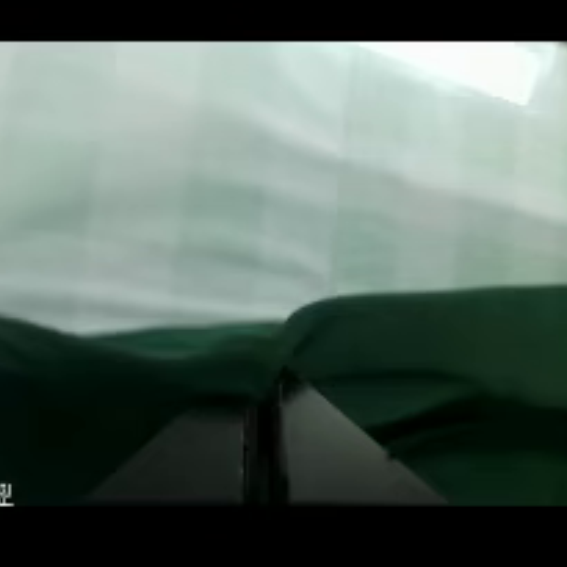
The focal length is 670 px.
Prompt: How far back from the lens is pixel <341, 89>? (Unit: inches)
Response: 13.2 in

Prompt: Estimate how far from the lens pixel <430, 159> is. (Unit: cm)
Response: 35.8 cm

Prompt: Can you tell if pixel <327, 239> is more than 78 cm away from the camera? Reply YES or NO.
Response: NO

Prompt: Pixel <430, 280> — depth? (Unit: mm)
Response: 351 mm

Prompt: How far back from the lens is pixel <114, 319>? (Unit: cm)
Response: 27.4 cm

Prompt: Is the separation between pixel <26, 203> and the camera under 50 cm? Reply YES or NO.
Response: YES

